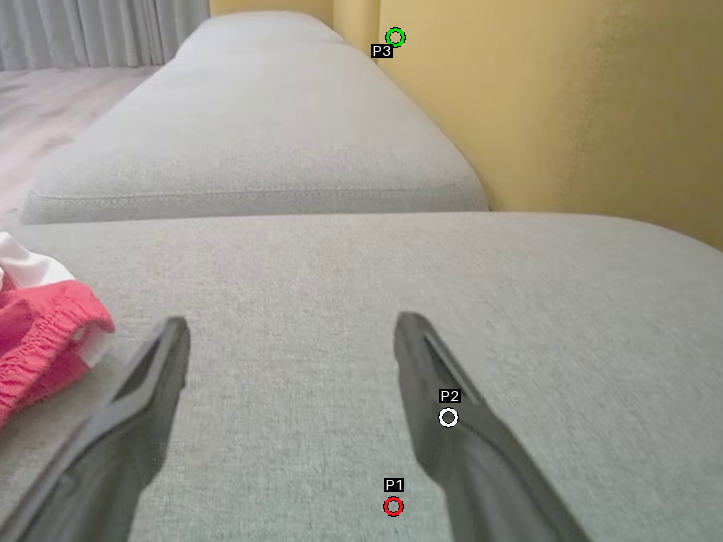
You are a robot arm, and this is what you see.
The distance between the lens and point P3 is 50 in.
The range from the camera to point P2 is 3 in.
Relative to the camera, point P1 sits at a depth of 7 in.
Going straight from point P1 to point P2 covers 4 in.
